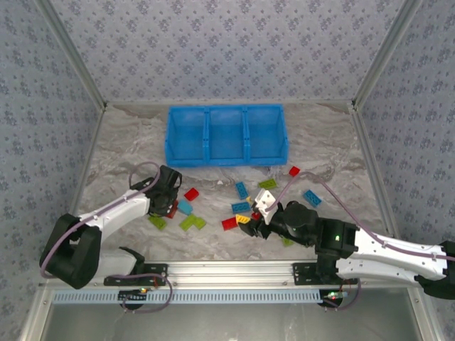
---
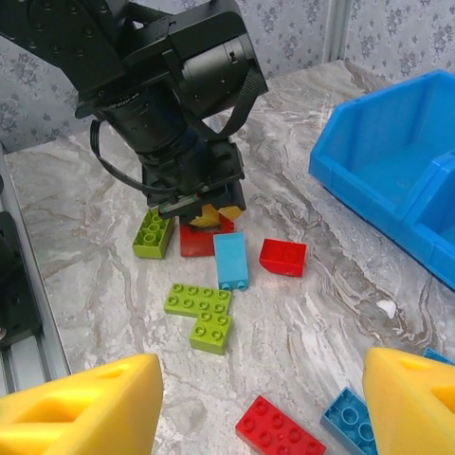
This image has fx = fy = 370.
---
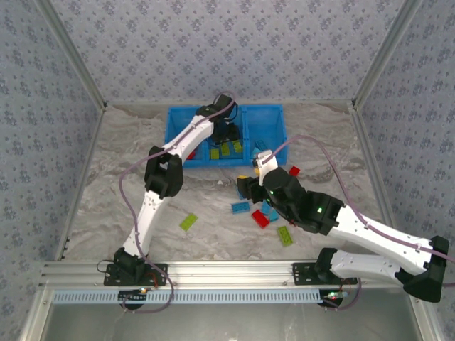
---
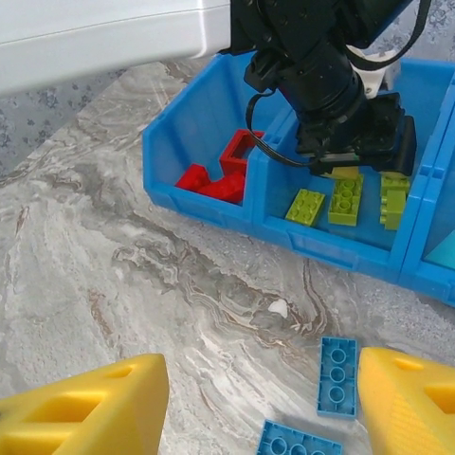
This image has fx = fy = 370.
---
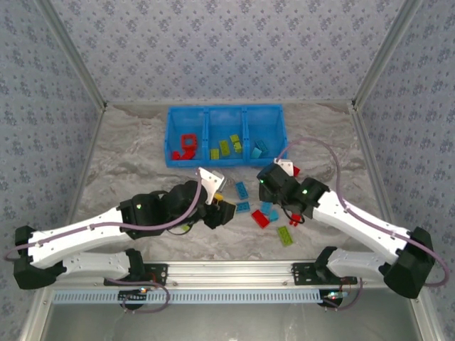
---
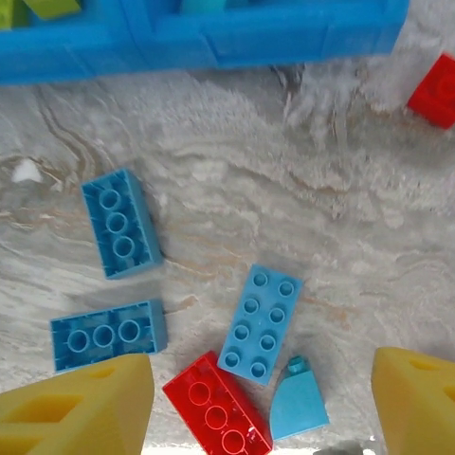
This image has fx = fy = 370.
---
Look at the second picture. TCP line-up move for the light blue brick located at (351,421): right by 7.3 cm, down by 18.8 cm
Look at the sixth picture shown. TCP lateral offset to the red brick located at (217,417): left by 2.4 cm
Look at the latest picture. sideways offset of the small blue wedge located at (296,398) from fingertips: right by 1.9 cm
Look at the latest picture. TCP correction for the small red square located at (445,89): right by 11.4 cm, up by 5.3 cm
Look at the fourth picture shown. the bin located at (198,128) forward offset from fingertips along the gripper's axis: 42.6 cm
